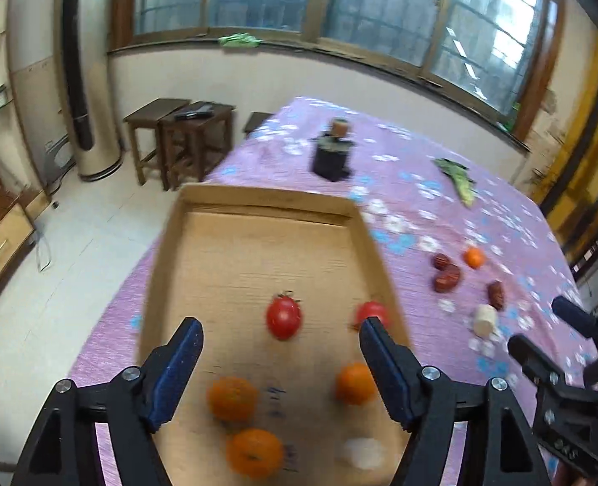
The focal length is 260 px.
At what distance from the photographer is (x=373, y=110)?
3.910ft

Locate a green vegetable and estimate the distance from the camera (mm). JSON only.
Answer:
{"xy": [457, 178], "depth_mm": 491}

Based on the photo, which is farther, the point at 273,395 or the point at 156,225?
the point at 156,225

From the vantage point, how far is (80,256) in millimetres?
988

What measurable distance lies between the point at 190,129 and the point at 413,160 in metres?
1.02

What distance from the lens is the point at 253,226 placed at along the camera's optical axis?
282mm

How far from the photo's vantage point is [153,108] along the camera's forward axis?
116.4 cm

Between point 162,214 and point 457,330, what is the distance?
1.42 metres

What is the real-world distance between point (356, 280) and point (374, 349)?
0.18 m

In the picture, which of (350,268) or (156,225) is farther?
(156,225)

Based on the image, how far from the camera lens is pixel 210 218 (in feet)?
0.90

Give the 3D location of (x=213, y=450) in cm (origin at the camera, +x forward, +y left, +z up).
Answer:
(13.4, 5.8, -14.7)

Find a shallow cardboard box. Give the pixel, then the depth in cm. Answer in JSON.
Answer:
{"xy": [268, 197], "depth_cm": 27.9}

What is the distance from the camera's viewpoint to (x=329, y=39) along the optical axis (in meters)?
1.07

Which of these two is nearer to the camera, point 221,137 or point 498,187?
point 498,187

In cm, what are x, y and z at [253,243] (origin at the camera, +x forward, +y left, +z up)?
(26.6, 4.7, -0.1)

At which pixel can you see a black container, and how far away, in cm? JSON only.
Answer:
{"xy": [333, 155], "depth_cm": 36.2}

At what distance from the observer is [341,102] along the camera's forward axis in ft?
3.94

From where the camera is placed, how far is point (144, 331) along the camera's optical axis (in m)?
0.15

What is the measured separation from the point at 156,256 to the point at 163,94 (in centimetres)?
164.7
